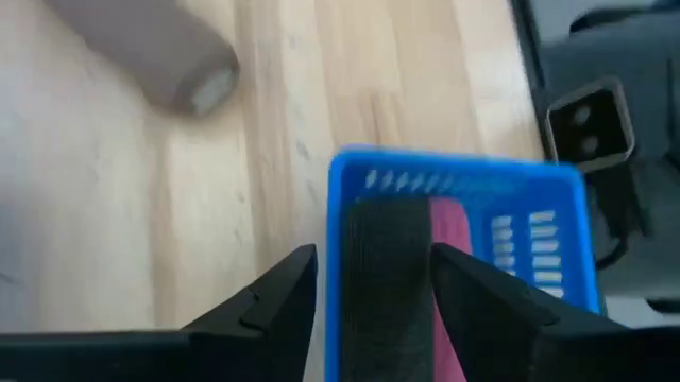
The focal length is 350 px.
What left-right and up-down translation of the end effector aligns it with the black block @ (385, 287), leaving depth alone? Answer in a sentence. Jog 4 mm to the right and 16 mm down.
